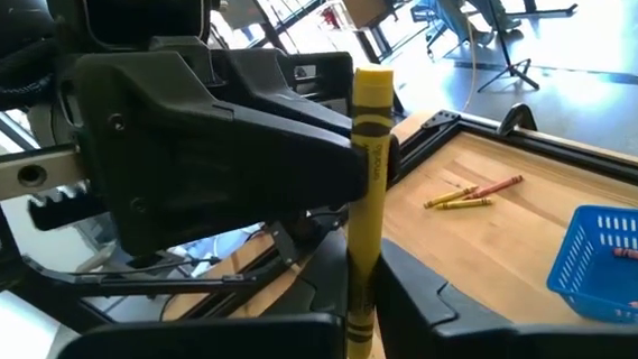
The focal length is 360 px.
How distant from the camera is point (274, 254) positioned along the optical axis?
717 mm

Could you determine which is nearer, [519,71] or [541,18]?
[519,71]

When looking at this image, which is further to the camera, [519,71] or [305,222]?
[519,71]

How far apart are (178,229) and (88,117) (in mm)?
39

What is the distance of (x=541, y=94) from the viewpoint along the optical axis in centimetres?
211.2

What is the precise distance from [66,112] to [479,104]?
2.588 m

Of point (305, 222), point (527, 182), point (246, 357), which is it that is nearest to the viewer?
point (246, 357)

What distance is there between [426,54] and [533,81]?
1308mm

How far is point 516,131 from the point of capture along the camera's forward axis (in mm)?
598

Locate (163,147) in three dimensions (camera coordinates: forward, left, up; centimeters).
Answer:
(10.9, 4.6, 0.9)

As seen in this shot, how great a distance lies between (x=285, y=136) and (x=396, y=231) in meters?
0.535

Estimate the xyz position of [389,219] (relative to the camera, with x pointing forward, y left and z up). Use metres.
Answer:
(0.631, -0.124, -0.070)

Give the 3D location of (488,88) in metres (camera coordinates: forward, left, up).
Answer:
(2.475, -1.170, 0.631)

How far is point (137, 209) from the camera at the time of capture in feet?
0.354

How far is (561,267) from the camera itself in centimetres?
34.9

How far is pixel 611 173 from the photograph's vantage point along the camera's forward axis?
449 mm

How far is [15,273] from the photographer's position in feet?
0.351

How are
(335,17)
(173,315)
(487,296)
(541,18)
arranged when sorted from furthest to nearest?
1. (541,18)
2. (335,17)
3. (173,315)
4. (487,296)

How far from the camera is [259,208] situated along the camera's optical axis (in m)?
0.097

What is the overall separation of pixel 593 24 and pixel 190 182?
3118 millimetres

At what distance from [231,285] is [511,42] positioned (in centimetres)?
300.1

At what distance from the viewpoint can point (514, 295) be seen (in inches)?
16.07
